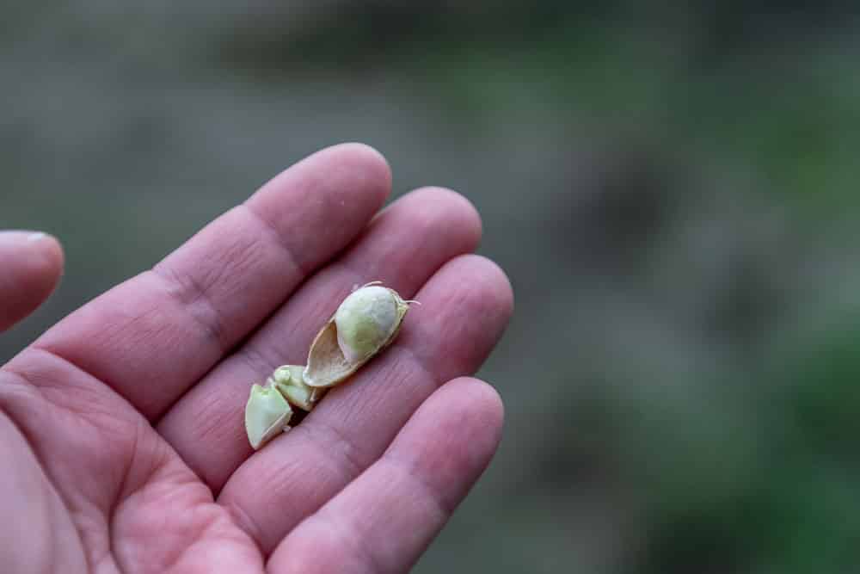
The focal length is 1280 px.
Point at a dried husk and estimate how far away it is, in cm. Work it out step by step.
Pixel: (334, 355)
Opposite edges: (304, 379), (408, 306)
Span in the image = √((408 - 304)² + (379 - 306)²) = 127 px
Actual span ≈ 2.5 cm
Distance from the camera = focal length × actual span / span in the image = 1280 × 2.5 / 127 = 25.2 cm
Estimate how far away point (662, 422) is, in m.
0.310
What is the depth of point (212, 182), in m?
0.348
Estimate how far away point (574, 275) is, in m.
0.337
